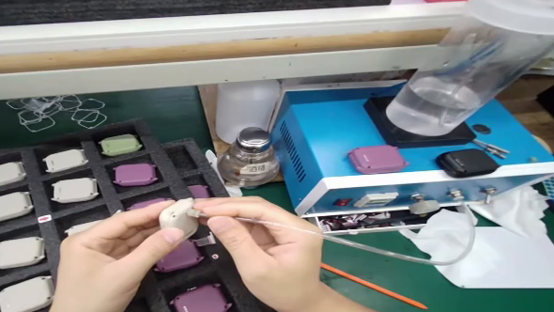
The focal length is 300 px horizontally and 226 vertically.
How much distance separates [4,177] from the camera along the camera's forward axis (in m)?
0.303

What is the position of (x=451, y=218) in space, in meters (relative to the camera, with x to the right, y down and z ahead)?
(0.214, 0.107, 0.425)

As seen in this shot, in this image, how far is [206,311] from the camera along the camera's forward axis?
0.247 m

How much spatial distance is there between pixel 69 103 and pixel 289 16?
44.8 cm

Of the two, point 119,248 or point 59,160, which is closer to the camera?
point 119,248

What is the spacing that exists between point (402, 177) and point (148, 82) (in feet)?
0.870

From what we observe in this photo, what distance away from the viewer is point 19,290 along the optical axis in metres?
0.223

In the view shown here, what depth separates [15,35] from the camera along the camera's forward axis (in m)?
0.197

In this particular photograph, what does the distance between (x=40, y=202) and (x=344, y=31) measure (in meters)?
0.369

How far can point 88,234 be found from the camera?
0.626 ft

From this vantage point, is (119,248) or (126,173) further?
(126,173)

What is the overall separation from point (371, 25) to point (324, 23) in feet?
0.135

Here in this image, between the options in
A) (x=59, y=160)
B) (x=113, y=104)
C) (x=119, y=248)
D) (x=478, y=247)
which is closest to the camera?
(x=119, y=248)

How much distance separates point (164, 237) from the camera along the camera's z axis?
0.209 meters

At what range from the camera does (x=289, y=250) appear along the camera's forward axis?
0.214 metres

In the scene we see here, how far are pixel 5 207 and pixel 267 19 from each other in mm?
357

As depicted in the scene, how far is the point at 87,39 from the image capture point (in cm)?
21.6

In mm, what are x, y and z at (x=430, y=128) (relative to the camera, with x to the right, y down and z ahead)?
(147, -33, 350)

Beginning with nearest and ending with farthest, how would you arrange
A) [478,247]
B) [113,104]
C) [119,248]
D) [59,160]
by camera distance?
[119,248] → [59,160] → [478,247] → [113,104]

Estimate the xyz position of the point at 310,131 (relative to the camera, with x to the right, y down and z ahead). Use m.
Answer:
(0.034, -0.032, 0.351)

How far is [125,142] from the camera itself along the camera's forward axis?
37.1cm

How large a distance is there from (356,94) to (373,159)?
14.2 centimetres
